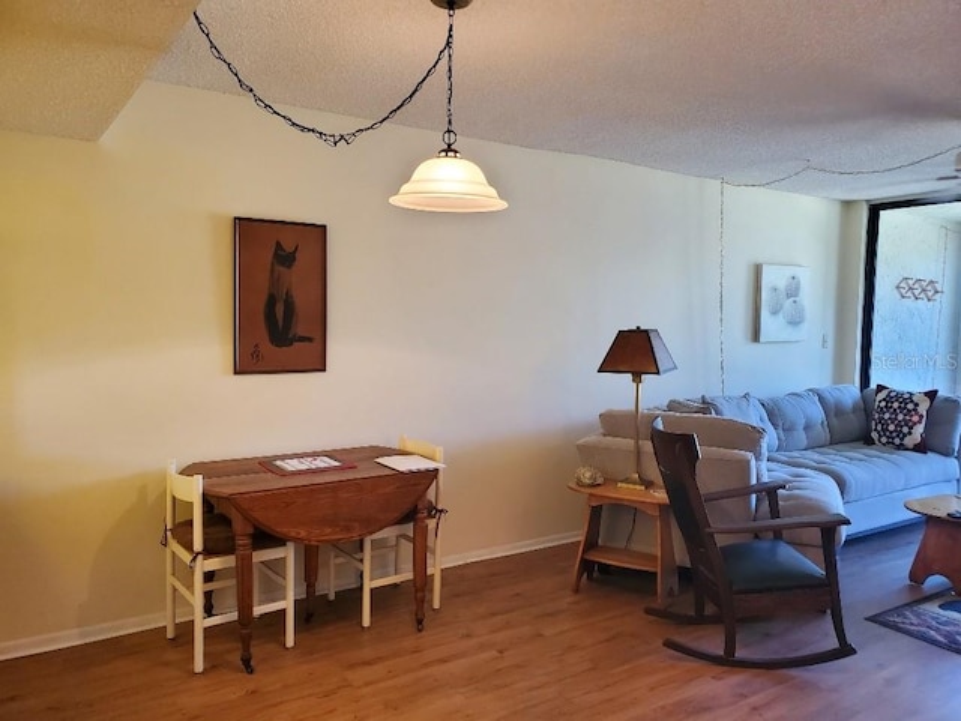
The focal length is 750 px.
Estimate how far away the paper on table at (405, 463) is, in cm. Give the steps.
Opposite edges: (377, 463), (442, 463)
Actual size: about 27.8 cm
Apparent size = 442 - 377 = 65 px
Distance from the camera = focal length * actual size / apparent size = 750 * 27.8 / 65 = 320.8 cm
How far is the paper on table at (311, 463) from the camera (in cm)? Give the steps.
Opposite edges: (275, 466), (340, 461)
Actual size: about 27.1 cm
Apparent size = sqrt((340 - 275)^2 + (466 - 461)^2) = 65 px
Distance from the camera = focal length * actual size / apparent size = 750 * 27.1 / 65 = 312.7 cm
